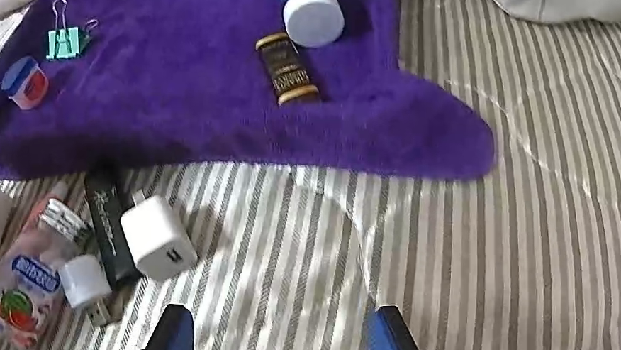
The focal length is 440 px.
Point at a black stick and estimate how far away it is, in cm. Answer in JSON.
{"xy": [107, 226], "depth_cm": 22.0}
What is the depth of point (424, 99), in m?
0.183
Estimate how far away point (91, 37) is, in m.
0.336
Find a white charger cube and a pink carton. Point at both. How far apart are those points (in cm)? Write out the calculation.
White charger cube: at (160, 247), depth: about 19.0 cm
Pink carton: at (22, 290), depth: about 19.1 cm
Gap across the image: about 8.2 cm
Depth gap = 19.1 - 19.0 = 0.1 cm
Straight-line distance = sqrt(gap across the image^2 + depth gap^2) = sqrt(8.2^2 + 0.1^2) = 8.2 cm
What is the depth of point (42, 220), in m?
0.211
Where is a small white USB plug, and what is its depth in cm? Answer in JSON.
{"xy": [86, 286], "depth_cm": 19.4}
